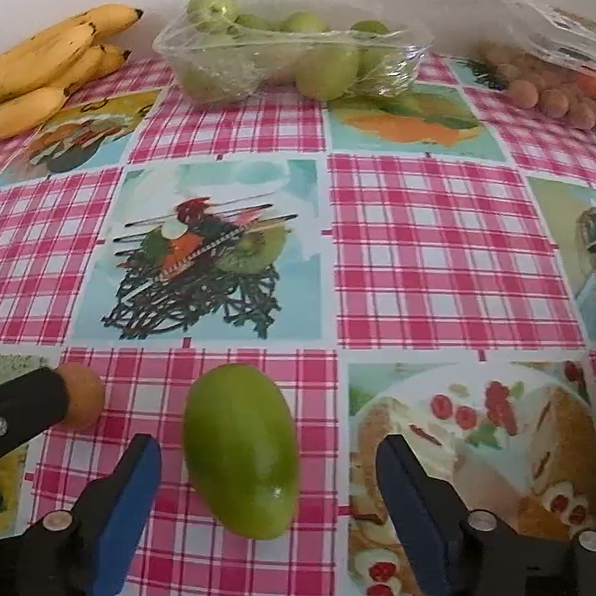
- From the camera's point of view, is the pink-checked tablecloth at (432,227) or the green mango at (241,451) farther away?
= pink-checked tablecloth
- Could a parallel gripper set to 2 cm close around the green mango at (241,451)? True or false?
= false
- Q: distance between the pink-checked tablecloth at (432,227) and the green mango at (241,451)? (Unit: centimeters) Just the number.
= 14
